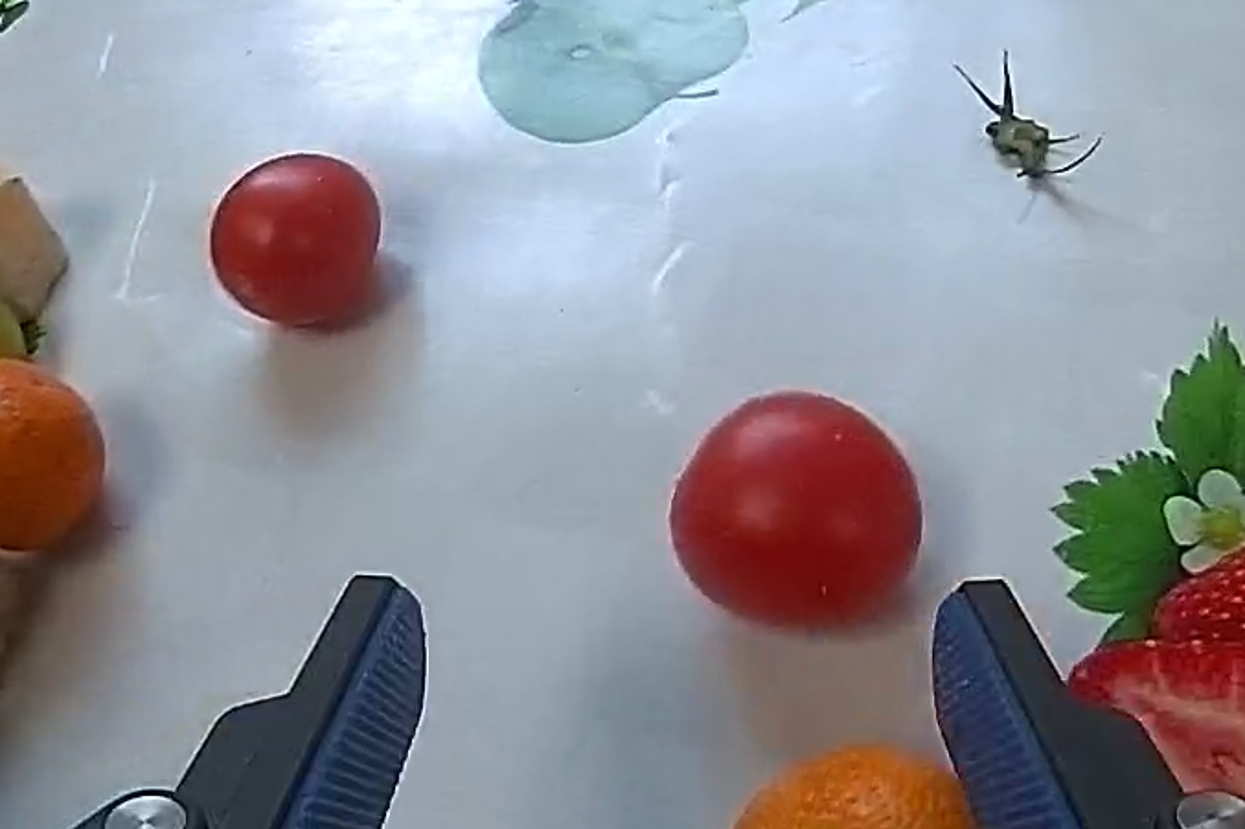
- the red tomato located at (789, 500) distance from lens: 6in
